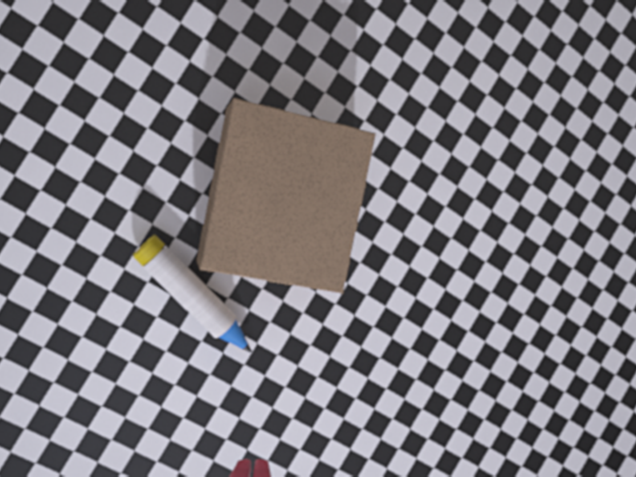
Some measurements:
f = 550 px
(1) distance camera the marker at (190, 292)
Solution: ~32.1 centimeters
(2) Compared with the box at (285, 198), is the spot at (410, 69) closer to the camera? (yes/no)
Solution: no
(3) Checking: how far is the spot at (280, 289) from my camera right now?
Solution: ~35.5 centimeters
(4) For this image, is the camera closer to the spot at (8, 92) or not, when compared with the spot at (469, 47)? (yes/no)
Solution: yes
